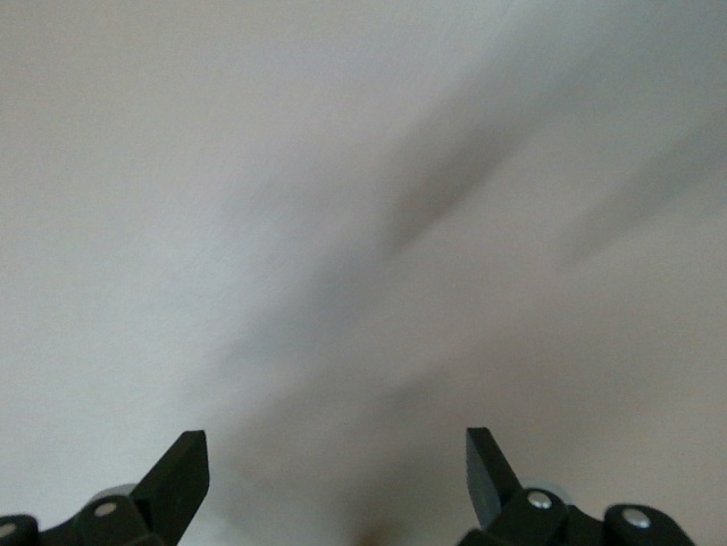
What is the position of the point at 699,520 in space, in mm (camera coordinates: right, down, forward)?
(222, 163, 291)

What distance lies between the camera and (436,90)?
208mm

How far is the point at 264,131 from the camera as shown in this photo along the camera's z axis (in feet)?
0.749

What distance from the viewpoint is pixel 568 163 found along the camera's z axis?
213 mm

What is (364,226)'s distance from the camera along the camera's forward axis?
0.796 feet

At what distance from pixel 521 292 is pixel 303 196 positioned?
0.132 meters

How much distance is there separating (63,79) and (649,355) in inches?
14.03

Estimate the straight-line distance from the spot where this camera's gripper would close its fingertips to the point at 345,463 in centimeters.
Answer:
17.3

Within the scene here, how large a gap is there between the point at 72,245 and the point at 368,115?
203 millimetres

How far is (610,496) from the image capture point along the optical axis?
295mm

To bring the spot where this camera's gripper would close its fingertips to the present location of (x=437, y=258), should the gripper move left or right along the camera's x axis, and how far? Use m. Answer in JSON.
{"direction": "right", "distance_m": 0.050}

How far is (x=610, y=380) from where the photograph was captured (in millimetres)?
259

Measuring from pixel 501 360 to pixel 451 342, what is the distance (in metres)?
0.032

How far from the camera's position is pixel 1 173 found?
0.848 ft

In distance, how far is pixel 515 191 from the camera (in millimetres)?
223

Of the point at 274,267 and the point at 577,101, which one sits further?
the point at 274,267

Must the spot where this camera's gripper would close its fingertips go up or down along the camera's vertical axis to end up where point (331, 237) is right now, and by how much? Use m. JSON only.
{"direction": "up", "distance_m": 0.081}

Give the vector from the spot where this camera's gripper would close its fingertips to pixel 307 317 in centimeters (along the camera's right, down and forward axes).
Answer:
(-2.6, -3.3, 10.9)

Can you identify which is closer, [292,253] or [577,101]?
[577,101]

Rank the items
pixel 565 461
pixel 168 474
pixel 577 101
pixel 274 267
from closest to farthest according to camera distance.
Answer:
pixel 168 474, pixel 577 101, pixel 274 267, pixel 565 461

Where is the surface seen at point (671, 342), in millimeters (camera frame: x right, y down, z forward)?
(171, 38, 244)

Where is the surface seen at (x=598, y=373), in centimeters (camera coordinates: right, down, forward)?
(13.7, 5.9, 25.9)

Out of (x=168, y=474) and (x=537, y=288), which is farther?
(x=537, y=288)

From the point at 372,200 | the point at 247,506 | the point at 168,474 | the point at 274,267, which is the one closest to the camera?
the point at 168,474

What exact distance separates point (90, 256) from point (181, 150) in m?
0.098

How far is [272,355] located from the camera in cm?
28.8

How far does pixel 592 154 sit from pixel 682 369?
0.457ft
